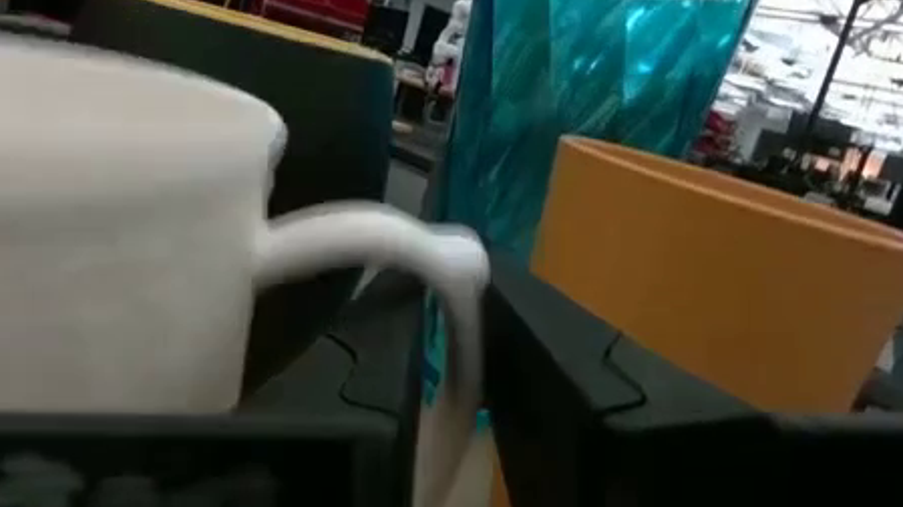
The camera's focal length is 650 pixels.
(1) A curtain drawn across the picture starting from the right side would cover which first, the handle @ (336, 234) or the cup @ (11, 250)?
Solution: The handle.
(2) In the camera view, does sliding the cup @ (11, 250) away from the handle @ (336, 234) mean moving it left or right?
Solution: Left.
